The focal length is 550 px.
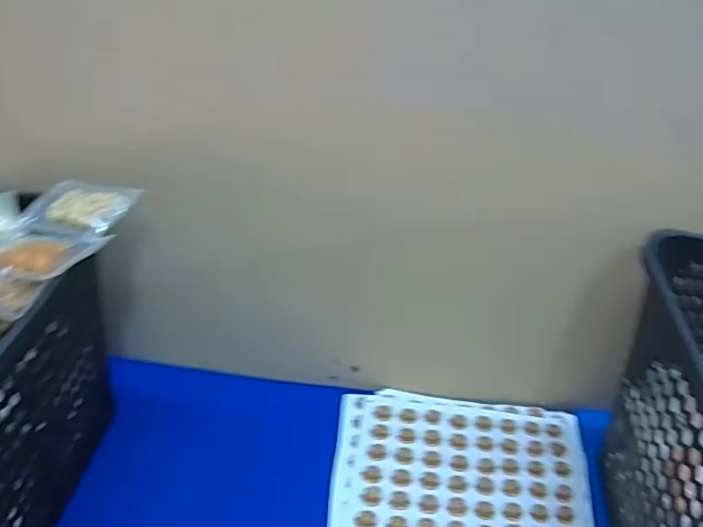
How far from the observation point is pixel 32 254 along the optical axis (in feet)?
1.70

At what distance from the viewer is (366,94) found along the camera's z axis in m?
0.71

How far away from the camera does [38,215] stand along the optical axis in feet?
2.00

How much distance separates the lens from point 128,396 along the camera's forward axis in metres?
0.79

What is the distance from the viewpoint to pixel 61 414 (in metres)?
0.56

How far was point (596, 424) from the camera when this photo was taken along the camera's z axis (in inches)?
30.35

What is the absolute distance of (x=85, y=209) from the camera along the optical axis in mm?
597
